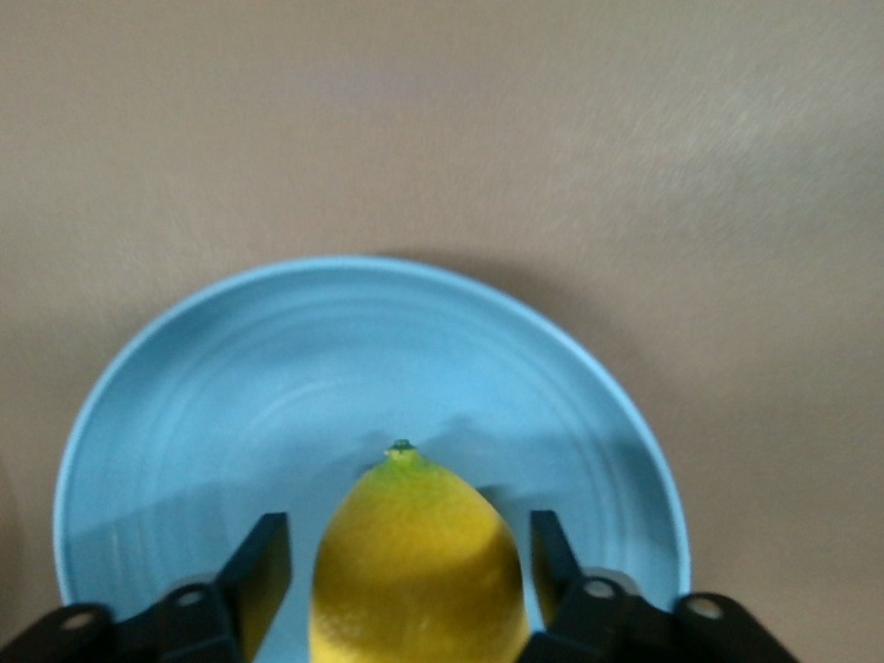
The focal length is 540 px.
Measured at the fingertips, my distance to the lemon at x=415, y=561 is 3.3cm.
